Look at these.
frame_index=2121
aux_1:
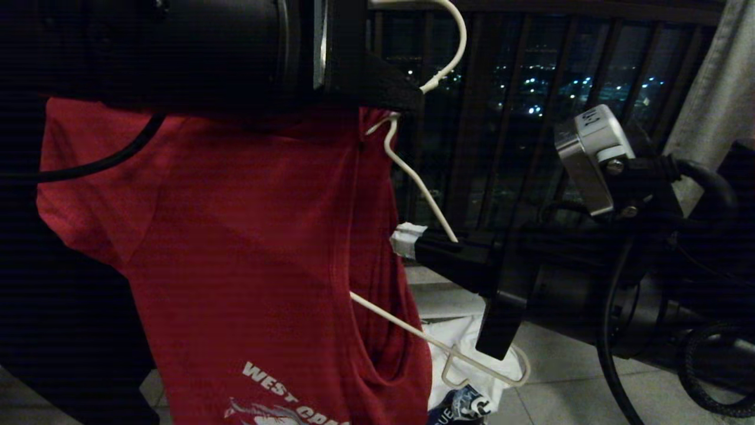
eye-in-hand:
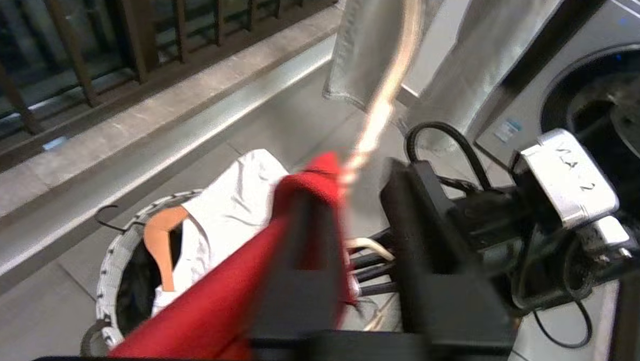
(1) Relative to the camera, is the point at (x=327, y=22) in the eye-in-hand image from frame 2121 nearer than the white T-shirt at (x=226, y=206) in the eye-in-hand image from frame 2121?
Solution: Nope.
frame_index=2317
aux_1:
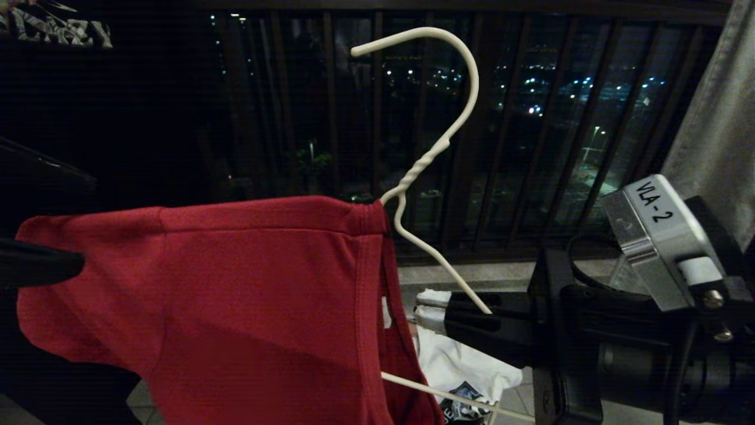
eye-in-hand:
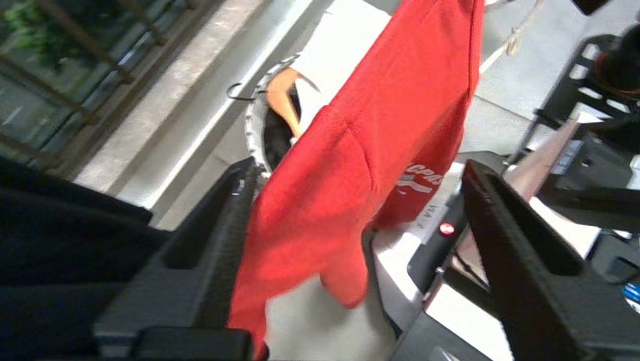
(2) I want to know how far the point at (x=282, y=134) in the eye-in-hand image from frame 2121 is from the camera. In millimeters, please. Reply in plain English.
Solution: Seen from the camera, the point at (x=282, y=134) in the eye-in-hand image from frame 2121 lies at a depth of 1350 millimetres.
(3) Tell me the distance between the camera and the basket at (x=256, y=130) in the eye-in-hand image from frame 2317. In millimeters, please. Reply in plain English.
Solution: The camera is separated from the basket at (x=256, y=130) in the eye-in-hand image from frame 2317 by 824 millimetres.
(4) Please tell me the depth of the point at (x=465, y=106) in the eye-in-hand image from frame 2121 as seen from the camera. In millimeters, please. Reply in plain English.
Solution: Relative to the camera, the point at (x=465, y=106) in the eye-in-hand image from frame 2121 sits at a depth of 723 millimetres.
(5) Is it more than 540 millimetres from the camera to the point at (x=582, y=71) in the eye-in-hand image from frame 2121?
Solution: Yep.
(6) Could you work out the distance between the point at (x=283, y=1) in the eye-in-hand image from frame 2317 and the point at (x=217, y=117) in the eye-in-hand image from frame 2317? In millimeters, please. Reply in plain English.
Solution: The segment joining the point at (x=283, y=1) in the eye-in-hand image from frame 2317 and the point at (x=217, y=117) in the eye-in-hand image from frame 2317 has a length of 424 millimetres.
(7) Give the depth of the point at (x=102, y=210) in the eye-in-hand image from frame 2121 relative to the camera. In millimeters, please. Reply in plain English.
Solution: As far as I can tell, the point at (x=102, y=210) in the eye-in-hand image from frame 2121 is 957 millimetres from the camera.
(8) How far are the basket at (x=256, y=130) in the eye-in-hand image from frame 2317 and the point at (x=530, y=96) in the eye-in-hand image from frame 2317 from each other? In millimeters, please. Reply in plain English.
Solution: The Euclidean distance from the basket at (x=256, y=130) in the eye-in-hand image from frame 2317 to the point at (x=530, y=96) in the eye-in-hand image from frame 2317 measures 861 millimetres.
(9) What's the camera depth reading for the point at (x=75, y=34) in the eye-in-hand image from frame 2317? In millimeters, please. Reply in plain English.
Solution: In camera coordinates, the point at (x=75, y=34) in the eye-in-hand image from frame 2317 has a depth of 761 millimetres.
